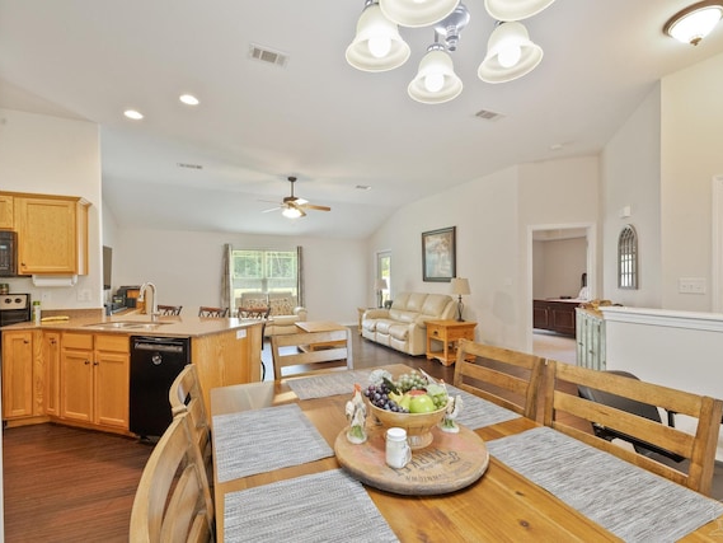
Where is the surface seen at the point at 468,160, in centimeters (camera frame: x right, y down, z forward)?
(149, -153, 472)

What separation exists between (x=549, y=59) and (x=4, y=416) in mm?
5281

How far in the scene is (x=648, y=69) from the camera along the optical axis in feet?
8.72

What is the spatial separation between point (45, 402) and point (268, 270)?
5660 mm

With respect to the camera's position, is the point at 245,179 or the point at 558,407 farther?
the point at 245,179

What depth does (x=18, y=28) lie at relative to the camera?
91.6 inches

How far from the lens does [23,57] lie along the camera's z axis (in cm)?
265

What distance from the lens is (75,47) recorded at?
2477 millimetres

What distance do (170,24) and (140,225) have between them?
20.7 feet

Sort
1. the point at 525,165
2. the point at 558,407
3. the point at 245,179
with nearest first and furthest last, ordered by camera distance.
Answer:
the point at 558,407 < the point at 525,165 < the point at 245,179

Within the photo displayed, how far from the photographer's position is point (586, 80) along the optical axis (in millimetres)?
2771

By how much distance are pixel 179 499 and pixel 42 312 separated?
12.8 feet

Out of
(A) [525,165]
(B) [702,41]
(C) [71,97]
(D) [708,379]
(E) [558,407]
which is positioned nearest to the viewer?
(E) [558,407]

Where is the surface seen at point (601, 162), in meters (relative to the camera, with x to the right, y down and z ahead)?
(3.09, -1.40, 4.31)

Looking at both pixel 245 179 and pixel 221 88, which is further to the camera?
pixel 245 179

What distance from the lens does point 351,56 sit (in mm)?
1589

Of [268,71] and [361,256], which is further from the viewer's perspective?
[361,256]

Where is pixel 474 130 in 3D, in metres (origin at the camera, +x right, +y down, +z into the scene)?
(1.24, -1.54, 3.71)

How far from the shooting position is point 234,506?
0.82 metres

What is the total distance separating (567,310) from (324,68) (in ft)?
22.2

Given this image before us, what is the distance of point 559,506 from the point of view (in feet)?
2.62

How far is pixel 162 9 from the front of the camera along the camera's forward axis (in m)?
2.08

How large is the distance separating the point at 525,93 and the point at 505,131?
2.62 ft
